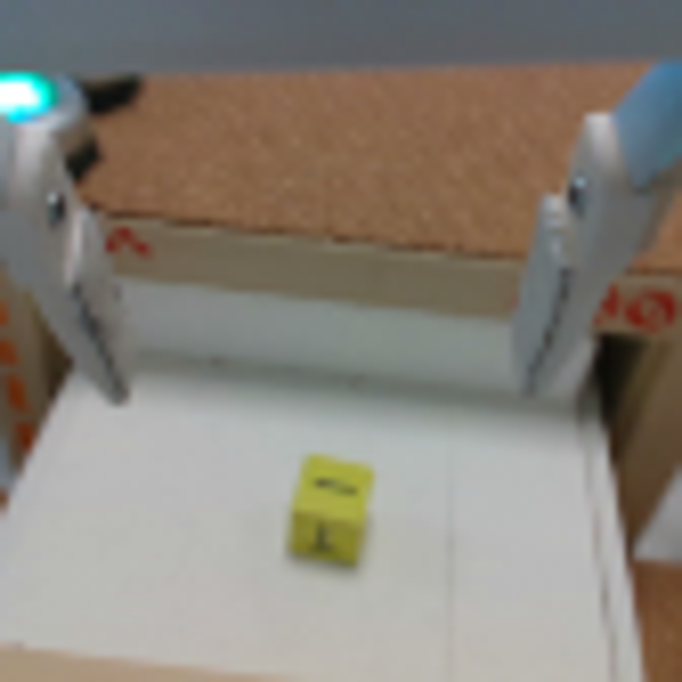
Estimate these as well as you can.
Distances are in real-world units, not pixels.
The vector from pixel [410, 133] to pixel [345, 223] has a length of 0.10 meters.
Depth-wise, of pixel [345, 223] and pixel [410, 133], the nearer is pixel [345, 223].
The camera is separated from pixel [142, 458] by 0.44 meters.
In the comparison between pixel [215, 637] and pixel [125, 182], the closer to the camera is pixel [215, 637].
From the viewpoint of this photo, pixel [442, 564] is 0.41 meters away.
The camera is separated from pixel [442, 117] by 0.51 meters.
